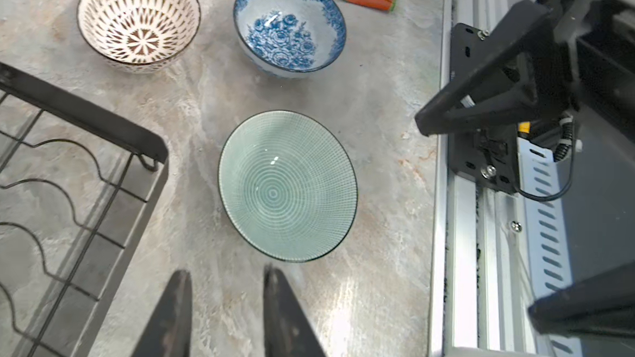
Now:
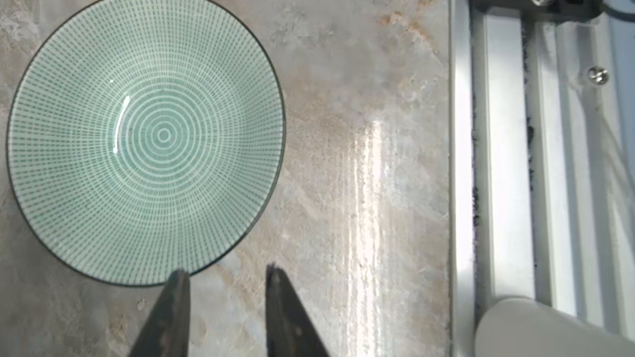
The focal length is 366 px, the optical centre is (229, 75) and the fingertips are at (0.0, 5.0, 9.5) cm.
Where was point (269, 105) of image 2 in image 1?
[347, 191]
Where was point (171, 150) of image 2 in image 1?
[276, 203]
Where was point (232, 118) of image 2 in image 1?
[316, 193]
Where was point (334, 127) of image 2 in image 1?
[367, 217]
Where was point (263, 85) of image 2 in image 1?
[343, 180]
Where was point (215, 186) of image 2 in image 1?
[303, 229]
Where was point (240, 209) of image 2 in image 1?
[320, 243]
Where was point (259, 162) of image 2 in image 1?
[336, 221]
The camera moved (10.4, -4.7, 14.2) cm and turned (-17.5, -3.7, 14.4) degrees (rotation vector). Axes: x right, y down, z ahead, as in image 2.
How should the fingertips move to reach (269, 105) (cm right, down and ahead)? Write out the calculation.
Same point in image 1: (347, 191)
Lens distortion: small
Corrected for the turn = (347, 191) rotated by (17.5, 3.7, -14.4) degrees = (380, 43)
Parallax in x = 380 - 269 = 111 px
Pixels from centre = 380 - 229 = 151 px
Depth = (focal length * move right - pixels from centre * move ahead) / parallax = (366 * 10.4 - 151 * 14.2) / 111 = (3806.4 - 2144.2) / 111 = 1662.2 / 111 = 15.0 cm
Right of the camera = (x - centre x) * depth / focal length = (269 - 229) * 15.0 / 366 = 1.6 cm
Down from the camera = (y - centre y) * depth / focal length = (105 - 75) * 15.0 / 366 = 1.2 cm
From the fingertips = (right, down, depth) - fingertips = (1.6, 1.2, 15.0) - (0.0, 5.0, 9.5) = (1.6, -3.8, 5.5) cm
If I closed now, would that point be between the fingertips? no
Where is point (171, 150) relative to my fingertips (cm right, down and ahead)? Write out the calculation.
Same point in image 1: (276, 203)
Lens distortion: small
Corrected for the turn = (276, 203) rotated by (17.5, 3.7, -14.4) degrees = (313, 71)
Parallax in x = 313 - 171 = 142 px
Pixels from centre = 313 - 229 = 84 px
Depth = (focal length * move right - pixels from centre * move ahead) / parallax = (366 * 10.4 - 84 * 14.2) / 142 = (3806.4 - 1192.8) / 142 = 2613.6 / 142 = 18.4 cm
Right of the camera: about -2.9 cm
Down from the camera: about 3.6 cm
From the fingertips = (right, down, depth) - fingertips = (-2.9, 3.6, 18.4) - (0.0, 5.0, 9.5) = (-2.9, -1.4, 8.9) cm
If I closed now, would that point be between the fingertips? no
